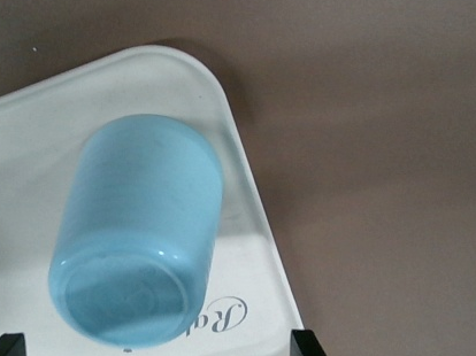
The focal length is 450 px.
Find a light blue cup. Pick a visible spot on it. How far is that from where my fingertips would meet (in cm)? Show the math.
Where the fingertips would meet: pixel (160, 339), depth ≈ 16.4 cm
Light blue cup: pixel (130, 267), depth ≈ 14.2 cm
Ahead = object depth - fingertip depth = 14.2 - 16.4 = -2.2 cm
Right of the fingertips ≈ -0.8 cm
Down from the fingertips ≈ -3.2 cm
Straight-line distance = √(ahead² + right² + down²) = √((-2.2)² + (-0.8)² + (-3.2)²) = 4.0 cm
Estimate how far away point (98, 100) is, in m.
0.208
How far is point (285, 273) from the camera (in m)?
0.258
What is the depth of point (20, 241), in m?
0.247
